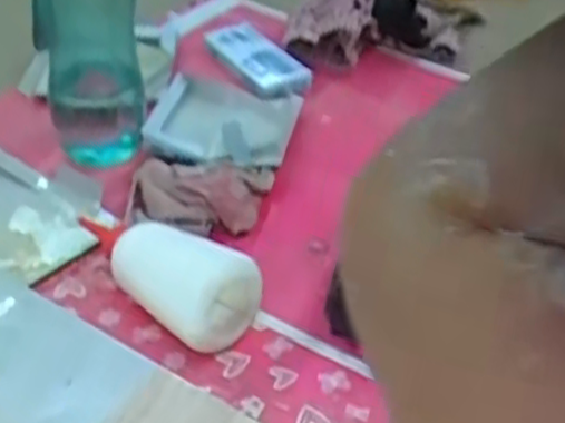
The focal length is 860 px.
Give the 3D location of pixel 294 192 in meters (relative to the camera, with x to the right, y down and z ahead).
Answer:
(0.010, -0.015, 0.679)

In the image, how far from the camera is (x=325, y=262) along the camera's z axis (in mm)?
605

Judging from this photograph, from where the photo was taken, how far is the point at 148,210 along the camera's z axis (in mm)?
641

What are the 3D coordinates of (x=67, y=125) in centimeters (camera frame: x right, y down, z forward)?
(-17.7, -7.1, 70.0)

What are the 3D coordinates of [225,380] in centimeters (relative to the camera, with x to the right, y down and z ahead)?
(-3.5, 10.3, 52.7)

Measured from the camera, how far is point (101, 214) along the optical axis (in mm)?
637

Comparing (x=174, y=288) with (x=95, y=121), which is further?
(x=95, y=121)

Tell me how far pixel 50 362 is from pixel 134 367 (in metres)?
0.05

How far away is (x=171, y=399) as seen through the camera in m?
0.38

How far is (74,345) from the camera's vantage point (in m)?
0.51

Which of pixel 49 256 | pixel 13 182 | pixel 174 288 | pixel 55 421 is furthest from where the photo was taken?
pixel 13 182

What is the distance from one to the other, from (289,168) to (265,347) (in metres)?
0.20

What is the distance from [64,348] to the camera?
1.679 ft

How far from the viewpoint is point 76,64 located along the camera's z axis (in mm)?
702

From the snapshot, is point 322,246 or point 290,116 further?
point 290,116

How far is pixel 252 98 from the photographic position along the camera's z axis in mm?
786

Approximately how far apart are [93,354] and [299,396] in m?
0.13

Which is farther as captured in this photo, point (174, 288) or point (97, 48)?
point (97, 48)

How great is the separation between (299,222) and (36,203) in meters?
0.20

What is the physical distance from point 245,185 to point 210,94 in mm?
174

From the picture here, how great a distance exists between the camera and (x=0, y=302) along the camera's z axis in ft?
1.77

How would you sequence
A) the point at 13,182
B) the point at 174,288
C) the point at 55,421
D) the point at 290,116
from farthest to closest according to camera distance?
the point at 290,116 → the point at 13,182 → the point at 174,288 → the point at 55,421

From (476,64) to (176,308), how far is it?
0.58 meters
